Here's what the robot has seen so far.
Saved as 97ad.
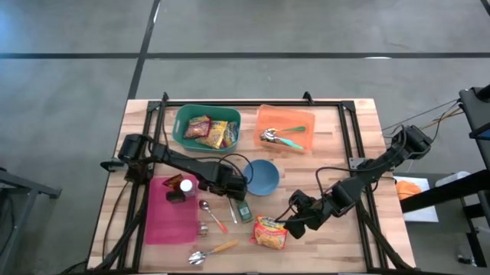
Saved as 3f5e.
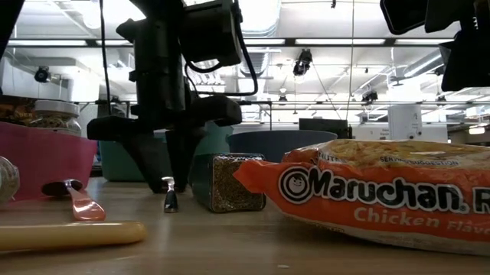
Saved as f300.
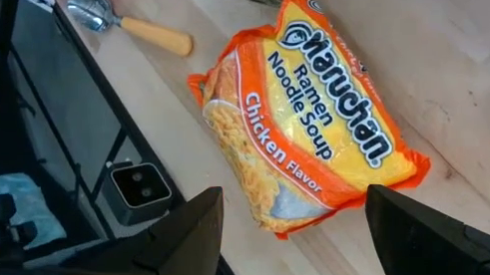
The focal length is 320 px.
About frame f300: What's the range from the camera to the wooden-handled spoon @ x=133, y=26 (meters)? About 0.327 metres.
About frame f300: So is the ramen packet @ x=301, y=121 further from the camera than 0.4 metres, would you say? Nope.
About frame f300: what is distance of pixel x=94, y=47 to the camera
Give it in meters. About 0.396 metres.
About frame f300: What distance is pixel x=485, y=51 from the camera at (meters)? About 0.152 metres.
